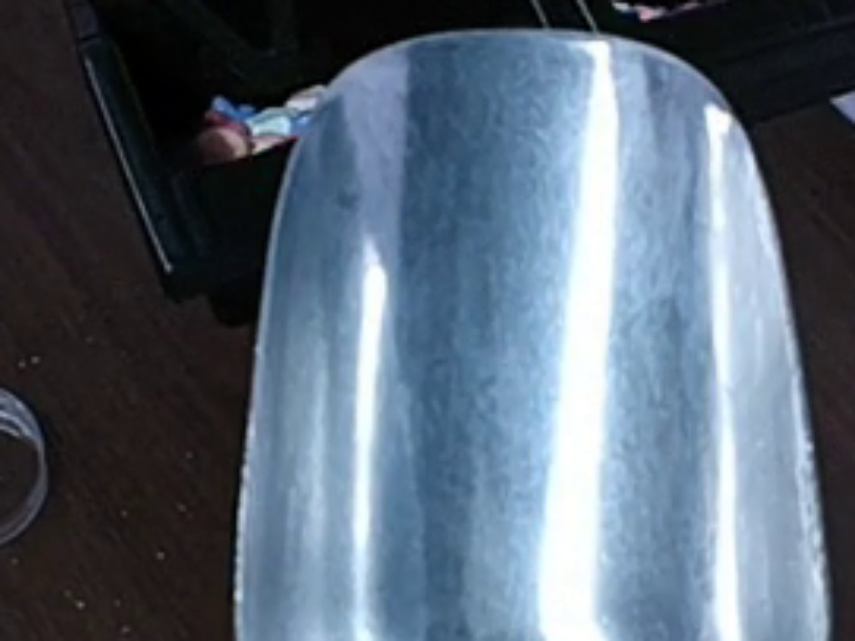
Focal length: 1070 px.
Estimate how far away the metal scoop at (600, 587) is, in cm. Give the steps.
Actual span ≈ 6.0 cm
Edges: (238, 587), (825, 587)
Span in pixels = 825 - 238 = 587 px
Depth = focal length × actual span / span in pixels = 1070 × 6.0 / 587 = 10.9 cm
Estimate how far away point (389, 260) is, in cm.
12.4
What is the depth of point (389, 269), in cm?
12.4
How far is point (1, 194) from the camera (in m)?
0.451
